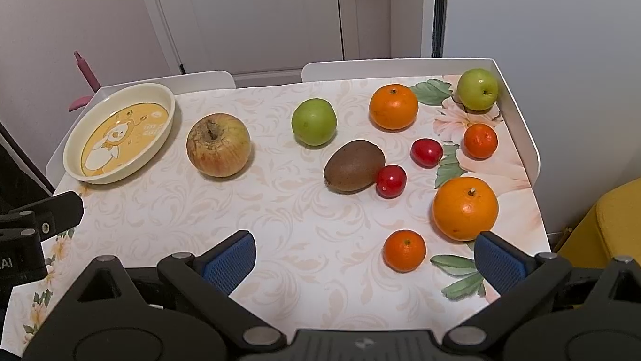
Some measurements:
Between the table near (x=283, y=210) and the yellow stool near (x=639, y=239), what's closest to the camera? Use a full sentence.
From the camera's viewpoint, the closer of the table near (x=283, y=210) and the yellow stool near (x=639, y=239) is the table.
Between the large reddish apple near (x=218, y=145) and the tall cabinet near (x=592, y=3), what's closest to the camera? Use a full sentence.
From the camera's viewpoint, the closer of the large reddish apple near (x=218, y=145) and the tall cabinet near (x=592, y=3) is the large reddish apple.
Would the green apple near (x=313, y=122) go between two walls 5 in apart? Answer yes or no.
yes
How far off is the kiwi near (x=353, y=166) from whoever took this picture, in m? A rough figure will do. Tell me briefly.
The kiwi near (x=353, y=166) sits 0.35 m from the camera.
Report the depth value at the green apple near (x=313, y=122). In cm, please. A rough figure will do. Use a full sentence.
Measured from the camera, the green apple near (x=313, y=122) is 38 cm away.
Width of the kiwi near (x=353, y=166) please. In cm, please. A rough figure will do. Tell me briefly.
The kiwi near (x=353, y=166) measures 7 cm across.
